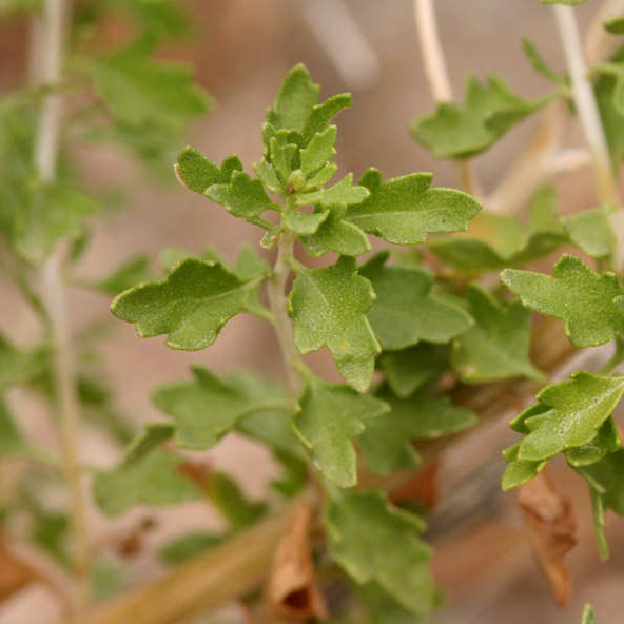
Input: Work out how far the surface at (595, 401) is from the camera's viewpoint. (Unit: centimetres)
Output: I'd estimate 10.8 cm.
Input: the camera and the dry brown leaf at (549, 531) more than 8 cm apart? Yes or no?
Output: Yes
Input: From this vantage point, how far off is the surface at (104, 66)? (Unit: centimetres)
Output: Maybe 16.8 cm.
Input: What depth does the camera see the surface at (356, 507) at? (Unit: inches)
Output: 5.4 in from the camera.
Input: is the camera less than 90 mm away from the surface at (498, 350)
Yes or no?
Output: No
